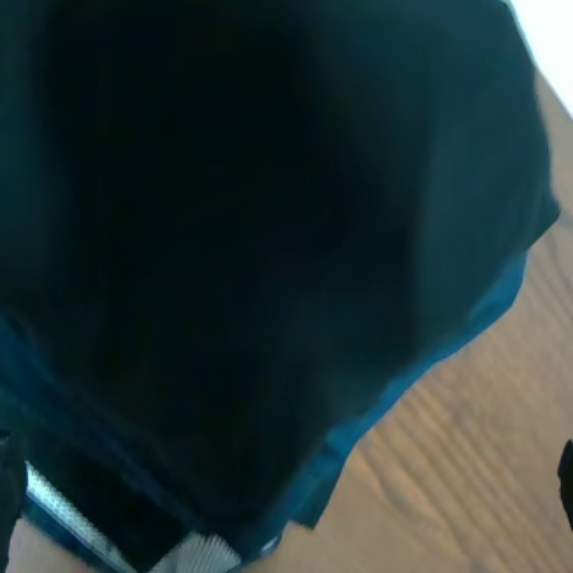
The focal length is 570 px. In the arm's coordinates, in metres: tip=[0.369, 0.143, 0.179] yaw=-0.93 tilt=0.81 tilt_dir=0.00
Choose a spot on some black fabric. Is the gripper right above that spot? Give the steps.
Black fabric: pixel (239, 197)
Going straight down, the gripper lands at: (132, 411)
Offset right in the image: about 0.021 m
Offset up in the image: about 0.063 m
Image right, in the arm's axes = (cos(yaw), sin(yaw)) = (cos(-0.93), sin(-0.93)) = (0.598, -0.802)
Image up, in the arm's axes = (-sin(yaw), cos(yaw)) = (0.802, 0.598)
Move = offset right * image right + offset up * image up = 0.021 * (0.598, -0.802) + 0.063 * (0.802, 0.598) = (0.063, 0.021) m
New position = tip + move = (0.369, 0.143) + (0.063, 0.021) = (0.432, 0.164) m
Distance to move = sqrt(0.063^2 + 0.021^2) = 0.066 m
Lined up (within 0.02 m)? 0.066 >= 0.02, so no
